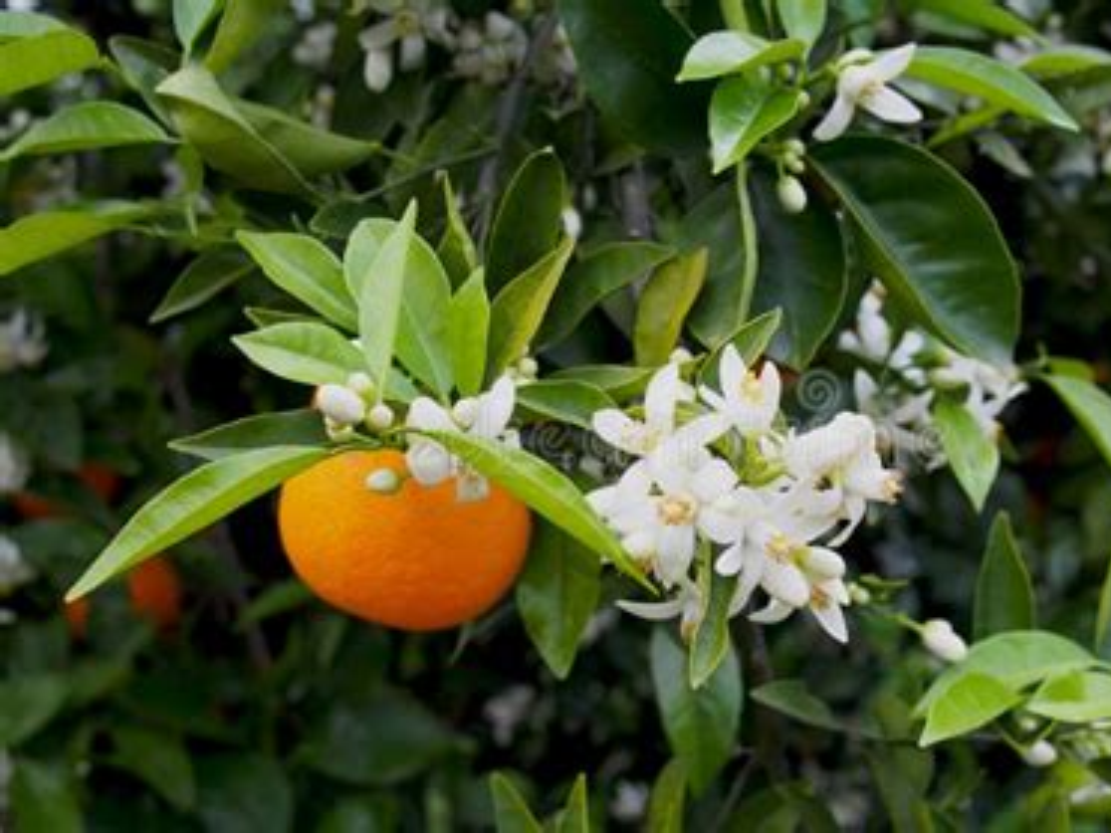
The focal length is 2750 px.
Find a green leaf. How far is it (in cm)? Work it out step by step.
Position in the image: (195, 509)
Edge pixels: (67, 595), (321, 449)
Apparent span = √((321 - 67)² + (595 - 449)²) = 293 px
Actual span ≈ 7.5 cm
Distance from the camera = focal length · actual span / apparent span = 2750 · 7.5 / 293 = 70.4 cm
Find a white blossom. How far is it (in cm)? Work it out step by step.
Position in the image: (870, 91)
Edge pixels: (813, 135), (912, 55)
Apparent span = √((912 - 813)² + (135 - 55)²) = 127 px
Actual span ≈ 3.8 cm
Distance from the camera = focal length · actual span / apparent span = 2750 · 3.8 / 127 = 82.3 cm
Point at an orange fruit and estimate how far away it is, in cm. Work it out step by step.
Position in the image: (401, 544)
Edge pixels: (279, 518), (518, 568)
Apparent span = √((518 - 279)² + (568 - 518)²) = 244 px
Actual span ≈ 7.0 cm
Distance from the camera = focal length · actual span / apparent span = 2750 · 7.0 / 244 = 78.9 cm
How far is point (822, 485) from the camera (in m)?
0.752
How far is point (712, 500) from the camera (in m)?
0.722
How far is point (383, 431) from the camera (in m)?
0.737
